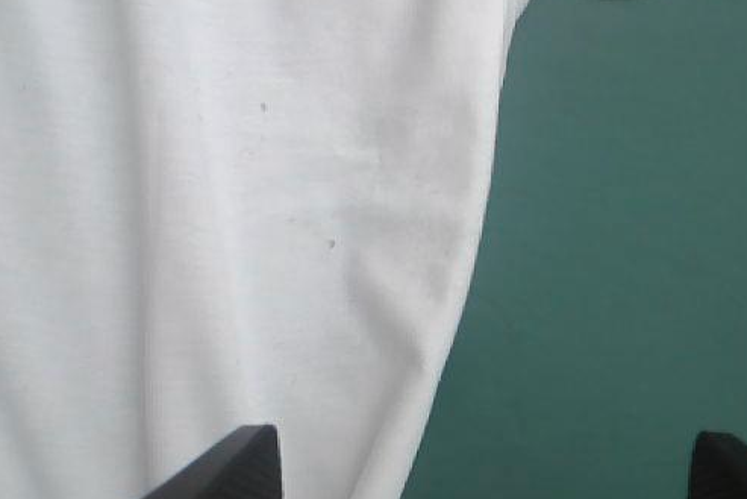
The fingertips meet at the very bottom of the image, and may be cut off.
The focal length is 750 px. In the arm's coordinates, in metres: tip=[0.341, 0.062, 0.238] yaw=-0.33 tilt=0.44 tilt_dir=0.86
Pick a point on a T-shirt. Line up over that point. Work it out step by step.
T-shirt: pixel (244, 144)
Spot straight below the gripper: (405, 386)
Offset right in the picture ≈ -0.060 m
Offset up in the picture ≈ 0.087 m
Picture right, in the arm's axes = (cos(yaw), sin(yaw)) = (cos(-0.33), sin(-0.33)) = (0.946, -0.324)
Picture up, in the arm's axes = (-sin(yaw), cos(yaw)) = (0.324, 0.946)
Move = offset right × picture right + offset up × picture up = -0.060 × (0.946, -0.324) + 0.087 × (0.324, 0.946) = (-0.029, 0.102) m
Goal = tip + move = (0.341, 0.062) + (-0.029, 0.102) = (0.312, 0.164) m
Length of the move = √((-0.029)² + 0.102²) = 0.106 m
Already lined up (within 0.02 m)? 0.106 ≥ 0.02, so no
